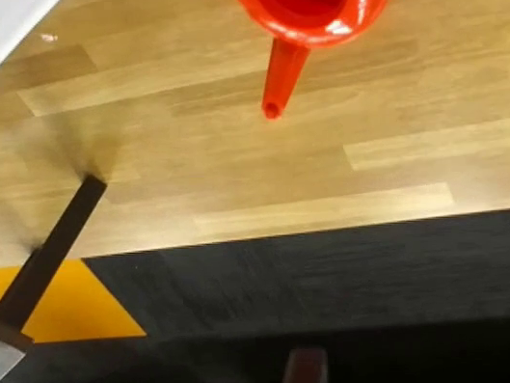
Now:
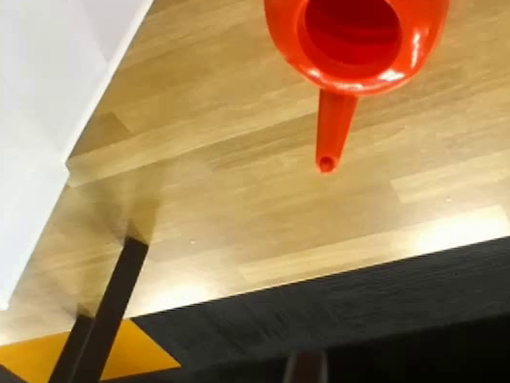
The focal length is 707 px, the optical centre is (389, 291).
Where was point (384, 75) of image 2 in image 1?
[330, 27]
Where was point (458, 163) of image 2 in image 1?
[408, 136]
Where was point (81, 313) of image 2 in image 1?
[35, 246]
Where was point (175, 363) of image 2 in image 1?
[141, 330]
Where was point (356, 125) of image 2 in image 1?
[310, 84]
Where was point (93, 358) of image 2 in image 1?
[35, 281]
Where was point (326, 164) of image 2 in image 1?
[271, 110]
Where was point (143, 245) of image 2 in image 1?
[101, 183]
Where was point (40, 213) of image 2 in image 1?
out of view
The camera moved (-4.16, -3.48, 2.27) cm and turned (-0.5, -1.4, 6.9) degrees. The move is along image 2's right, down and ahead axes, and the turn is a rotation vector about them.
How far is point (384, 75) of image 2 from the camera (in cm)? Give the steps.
Match in image 1: (330, 27)
Lens distortion: small
Corrected for the turn = (330, 27) rotated by (0.5, 1.4, -6.9) degrees = (315, 29)
Disparity in x = 315 − 384 = -69 px
Pixels from centre = 315 − 389 = -74 px
Depth = (focal length × move right − pixels from centre × move ahead) / disparity = (707 × (-4.16) − (-74) × 2.27) / (-69) = (-2941.12 − (-167.98)) / (-69) = -2773.14 / (-69) = 40.2 cm
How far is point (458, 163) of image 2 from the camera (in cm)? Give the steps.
Match in image 1: (408, 136)
Lens distortion: small
Corrected for the turn = (408, 136) rotated by (0.5, 1.4, -6.9) degrees = (406, 127)
Disparity in x = 406 − 458 = -52 px
Pixels from centre = 406 − 389 = 17 px
Depth = (focal length × move right − pixels from centre × move ahead) / disparity = (707 × (-4.16) − 17 × 2.27) / (-52) = (-2941.12 − 38.59) / (-52) = -2979.71 / (-52) = 57.3 cm
